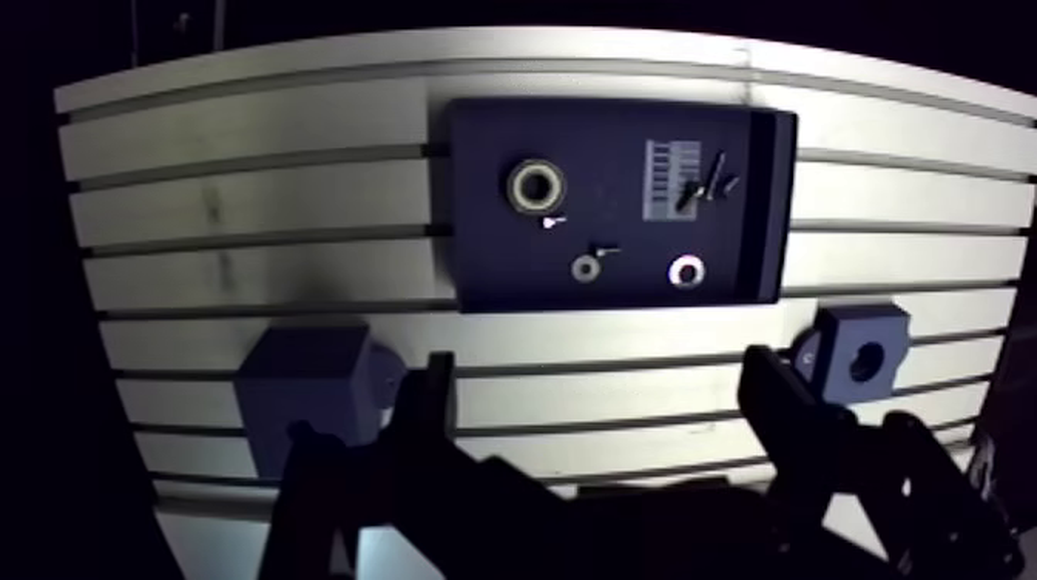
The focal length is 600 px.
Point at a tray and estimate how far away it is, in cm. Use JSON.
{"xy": [618, 128], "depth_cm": 33.9}
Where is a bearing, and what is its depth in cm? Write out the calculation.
Pixel: (534, 187)
Edge pixels: (506, 187), (565, 187)
Apparent size = 565 - 506 = 59 px
Physical size ~ 3.4 cm
Depth = focal length * physical size / apparent size = 600 * 3.4 / 59 = 34.6 cm
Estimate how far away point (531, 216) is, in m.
0.36
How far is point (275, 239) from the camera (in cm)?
36.8
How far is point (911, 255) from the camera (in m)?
0.38
